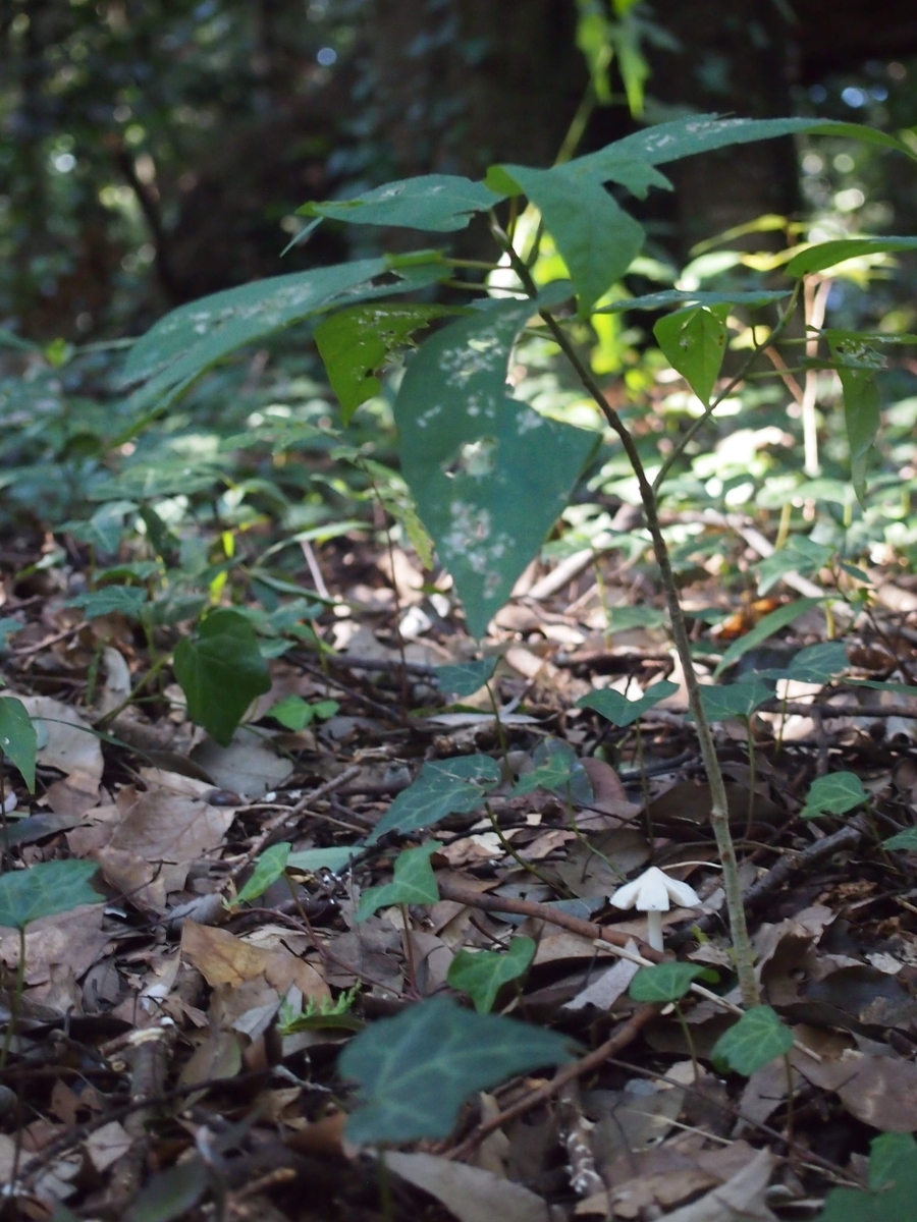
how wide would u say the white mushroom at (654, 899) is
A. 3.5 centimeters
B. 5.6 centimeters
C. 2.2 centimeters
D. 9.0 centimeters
A
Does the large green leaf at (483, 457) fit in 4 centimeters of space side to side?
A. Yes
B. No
B
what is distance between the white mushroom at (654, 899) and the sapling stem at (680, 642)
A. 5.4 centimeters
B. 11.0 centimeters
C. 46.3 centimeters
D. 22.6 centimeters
B
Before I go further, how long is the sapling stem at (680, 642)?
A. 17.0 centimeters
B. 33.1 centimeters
B
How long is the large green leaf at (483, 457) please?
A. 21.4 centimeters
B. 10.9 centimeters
B
